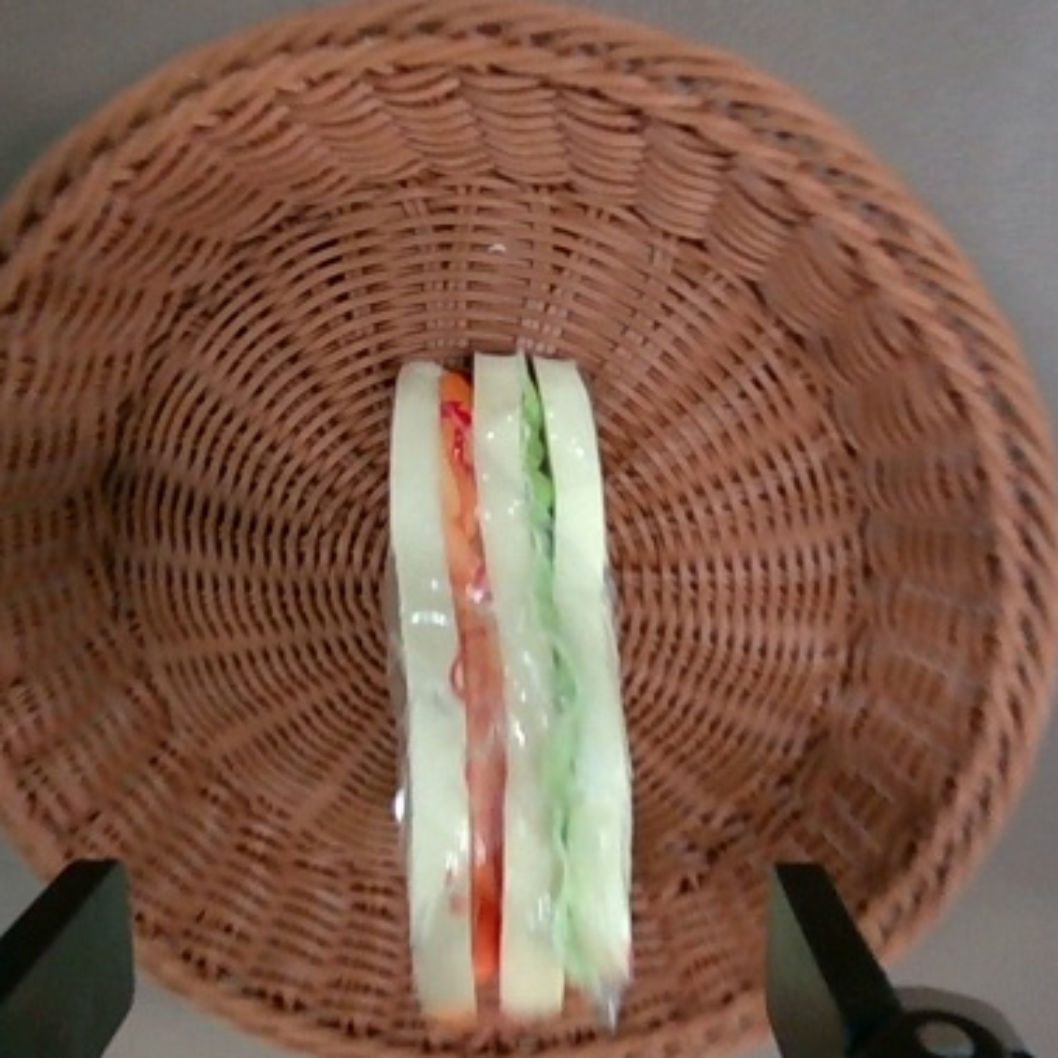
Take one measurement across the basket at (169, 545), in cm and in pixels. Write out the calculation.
Real size ≈ 28.8 cm
Edge pixels: (12, 840), (949, 242)
Size in the image = √((949 - 12)² + (840 - 242)²) = 1112 px
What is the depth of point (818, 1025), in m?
0.120
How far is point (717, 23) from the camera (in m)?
0.272
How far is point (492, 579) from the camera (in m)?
0.245
